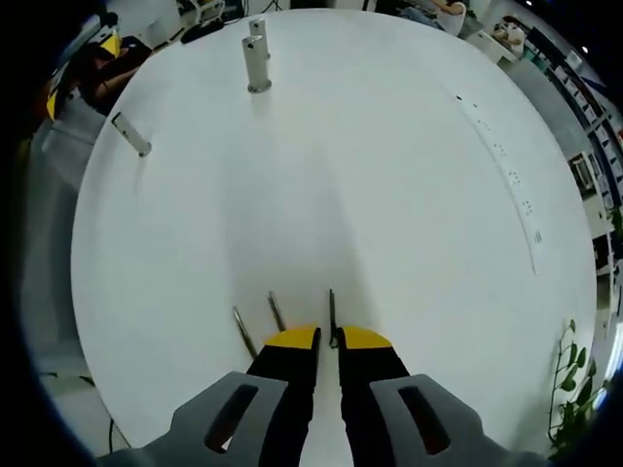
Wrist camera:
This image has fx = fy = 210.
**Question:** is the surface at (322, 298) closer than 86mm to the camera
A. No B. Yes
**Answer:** A. No

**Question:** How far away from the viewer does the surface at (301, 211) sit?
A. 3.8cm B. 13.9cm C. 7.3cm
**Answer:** B. 13.9cm

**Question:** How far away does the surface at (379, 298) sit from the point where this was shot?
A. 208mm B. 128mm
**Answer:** B. 128mm

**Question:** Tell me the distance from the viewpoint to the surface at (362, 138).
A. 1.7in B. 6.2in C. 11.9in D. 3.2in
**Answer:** B. 6.2in

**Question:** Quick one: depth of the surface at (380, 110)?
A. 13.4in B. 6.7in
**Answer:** B. 6.7in

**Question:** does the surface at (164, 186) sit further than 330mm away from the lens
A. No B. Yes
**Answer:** A. No

